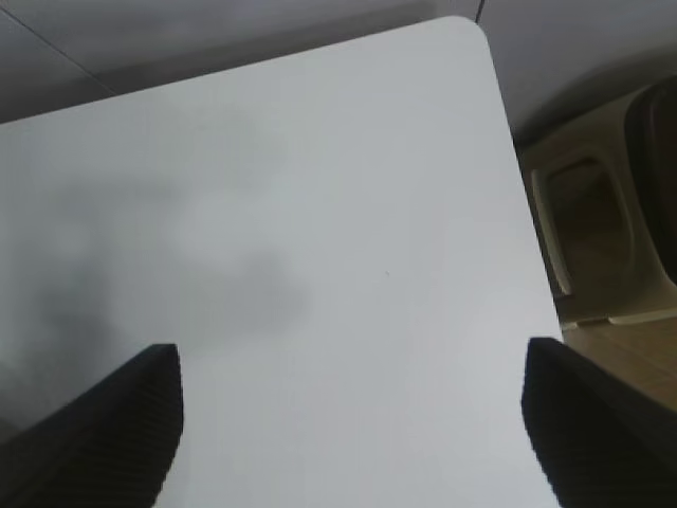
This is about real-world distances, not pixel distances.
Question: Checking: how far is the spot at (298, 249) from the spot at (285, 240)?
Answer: 13 millimeters.

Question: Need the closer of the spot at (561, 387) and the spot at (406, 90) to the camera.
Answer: The spot at (561, 387).

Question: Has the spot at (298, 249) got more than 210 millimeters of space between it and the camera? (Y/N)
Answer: Y.

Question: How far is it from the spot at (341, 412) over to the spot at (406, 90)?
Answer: 266 millimeters.

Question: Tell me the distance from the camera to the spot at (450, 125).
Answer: 446 millimeters.

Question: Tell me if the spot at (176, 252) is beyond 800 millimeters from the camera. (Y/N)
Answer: N.

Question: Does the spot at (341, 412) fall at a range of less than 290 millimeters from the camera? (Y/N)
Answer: N.

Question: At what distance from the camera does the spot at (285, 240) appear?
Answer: 444 millimeters.

